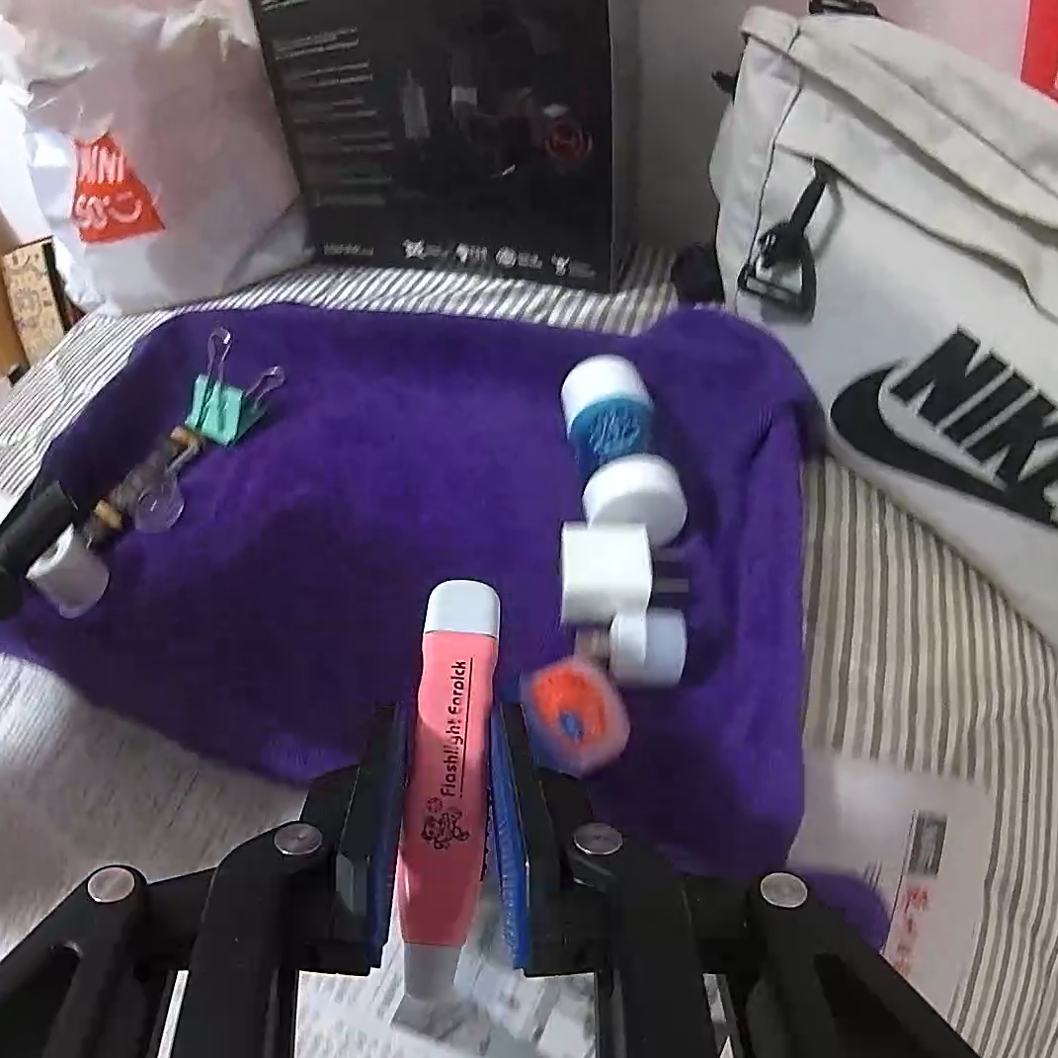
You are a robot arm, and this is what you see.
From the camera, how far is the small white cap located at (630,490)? 7.7 in
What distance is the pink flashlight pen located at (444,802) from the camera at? 4.4 in
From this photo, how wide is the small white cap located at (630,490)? 1.0 in
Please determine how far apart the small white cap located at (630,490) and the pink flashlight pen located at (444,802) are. 4.9 in
